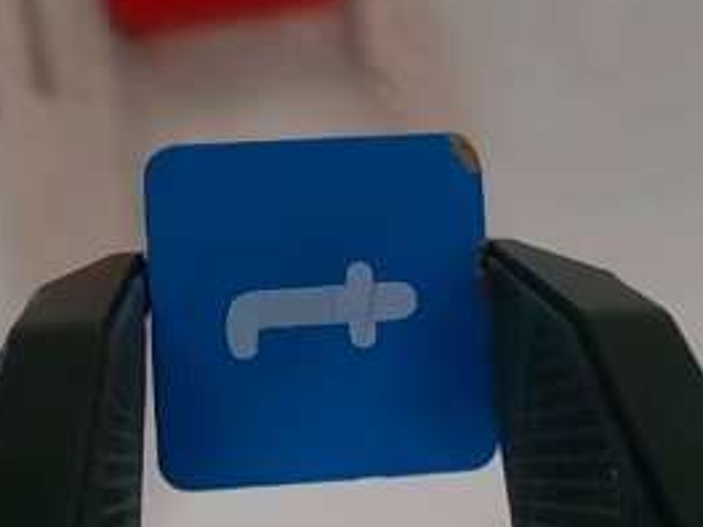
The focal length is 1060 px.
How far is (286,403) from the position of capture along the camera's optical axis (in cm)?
9.7

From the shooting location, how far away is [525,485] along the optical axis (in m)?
0.090

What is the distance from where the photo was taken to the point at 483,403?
0.325ft

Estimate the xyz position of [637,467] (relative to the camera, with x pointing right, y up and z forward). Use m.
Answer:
(0.017, -0.012, 0.067)

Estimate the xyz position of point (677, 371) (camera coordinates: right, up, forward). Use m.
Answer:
(0.022, -0.007, 0.073)

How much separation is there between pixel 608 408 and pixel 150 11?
80mm

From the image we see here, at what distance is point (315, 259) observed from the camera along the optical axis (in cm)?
9.7

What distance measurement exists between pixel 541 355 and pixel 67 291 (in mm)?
39

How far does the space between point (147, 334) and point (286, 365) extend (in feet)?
0.043

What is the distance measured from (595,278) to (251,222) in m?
0.031

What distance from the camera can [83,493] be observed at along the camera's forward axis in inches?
2.53

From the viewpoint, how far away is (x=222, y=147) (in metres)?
0.097

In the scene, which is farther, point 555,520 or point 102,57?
point 102,57

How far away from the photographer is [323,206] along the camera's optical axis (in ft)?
0.319

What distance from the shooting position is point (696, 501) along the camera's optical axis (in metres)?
0.065

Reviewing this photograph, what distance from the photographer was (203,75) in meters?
0.136

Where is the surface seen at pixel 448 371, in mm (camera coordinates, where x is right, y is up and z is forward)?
(9, -10, 99)

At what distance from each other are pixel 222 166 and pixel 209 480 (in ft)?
0.095
